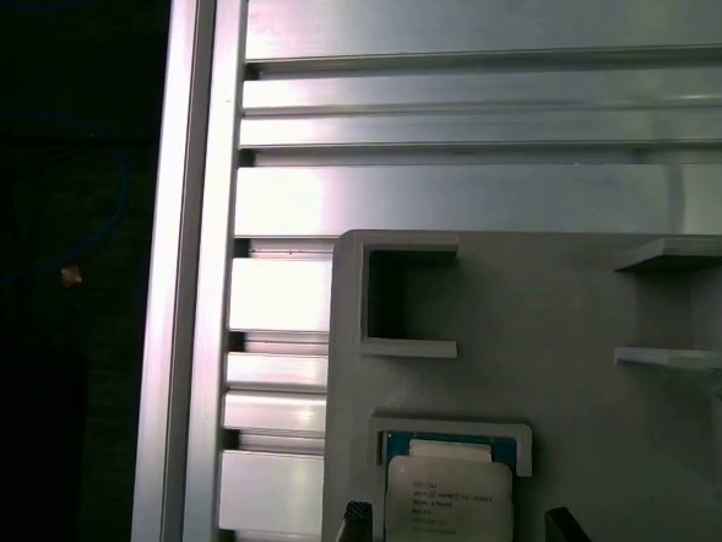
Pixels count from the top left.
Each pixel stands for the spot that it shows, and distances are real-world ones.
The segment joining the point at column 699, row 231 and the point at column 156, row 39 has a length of 1.274 m.
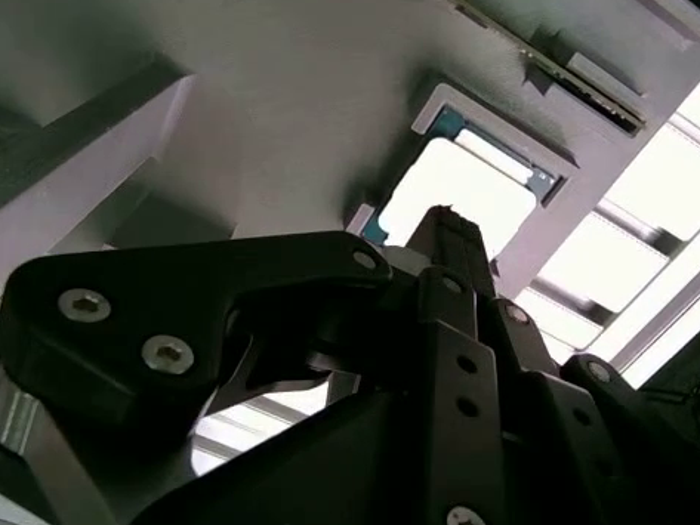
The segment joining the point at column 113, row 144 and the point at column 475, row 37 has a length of 0.110 m.
